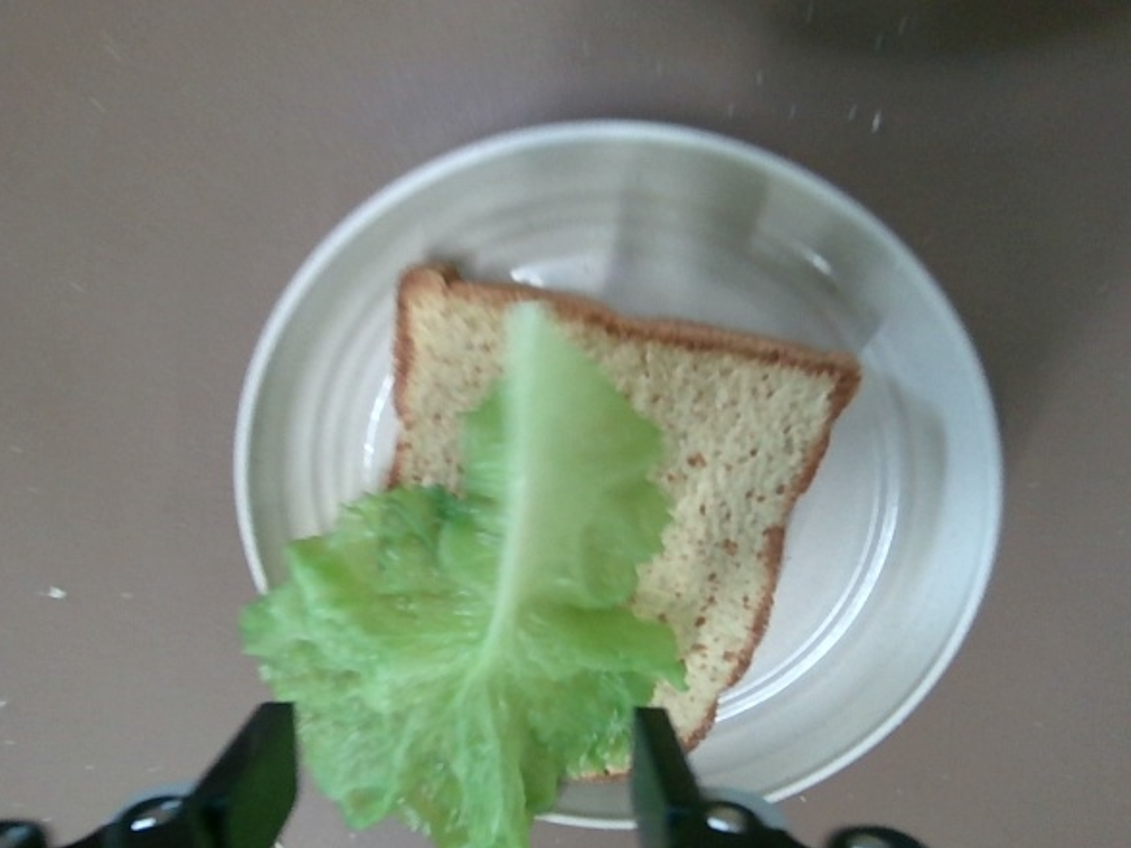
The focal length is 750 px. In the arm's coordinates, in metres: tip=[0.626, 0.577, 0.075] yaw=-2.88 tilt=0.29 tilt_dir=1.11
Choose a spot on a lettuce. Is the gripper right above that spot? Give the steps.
Lettuce: at (451, 640)
Where the gripper would land: (495, 667)
Offset right in the picture ~ -0.012 m
Offset up in the picture ~ 0.004 m
Picture right, in the arm's axes = (cos(yaw), sin(yaw)) = (cos(-2.88), sin(-2.88)) = (-0.966, -0.259)
Picture up, in the arm's axes = (-sin(yaw), cos(yaw)) = (0.259, -0.966)
Move = offset right * picture right + offset up * picture up = -0.012 * (-0.966, -0.259) + 0.004 * (0.259, -0.966) = (0.013, -0.001) m
New position = tip + move = (0.626, 0.577) + (0.013, -0.001) = (0.639, 0.576) m
Length of the move = sqrt(0.013**2 + (-0.001)**2) = 0.013 m
Lined up (within 0.02 m)? 0.013 < 0.02, so yes
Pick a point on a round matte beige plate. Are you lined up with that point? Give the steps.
Round matte beige plate: at (657, 220)
Where the gripper would land: (495, 667)
Offset right in the picture ~ 0.035 m
Offset up in the picture ~ 0.107 m
Picture right, in the arm's axes = (cos(yaw), sin(yaw)) = (cos(-2.88), sin(-2.88)) = (-0.966, -0.259)
Picture up, in the arm's axes = (-sin(yaw), cos(yaw)) = (0.259, -0.966)
Move = offset right * picture right + offset up * picture up = 0.035 * (-0.966, -0.259) + 0.107 * (0.259, -0.966) = (-0.006, -0.112) m
New position = tip + move = (0.626, 0.577) + (-0.006, -0.112) = (0.620, 0.465) m
Length of the move = sqrt((-0.006)**2 + (-0.112)**2) = 0.112 m
Lined up (within 0.02 m)? 0.112 >= 0.02, so no
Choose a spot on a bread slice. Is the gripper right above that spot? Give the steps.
Bread slice: at (742, 405)
Where the gripper would land: (495, 667)
Offset right in the picture ~ 0.058 m
Offset up in the picture ~ 0.062 m
Picture right, in the arm's axes = (cos(yaw), sin(yaw)) = (cos(-2.88), sin(-2.88)) = (-0.966, -0.259)
Picture up, in the arm's axes = (-sin(yaw), cos(yaw)) = (0.259, -0.966)
Move = offset right * picture right + offset up * picture up = 0.058 * (-0.966, -0.259) + 0.062 * (0.259, -0.966) = (-0.040, -0.075) m
New position = tip + move = (0.626, 0.577) + (-0.040, -0.075) = (0.586, 0.502) m
Length of the move = sqrt((-0.040)**2 + (-0.075)**2) = 0.085 m
Lined up (within 0.02 m)? 0.085 >= 0.02, so no
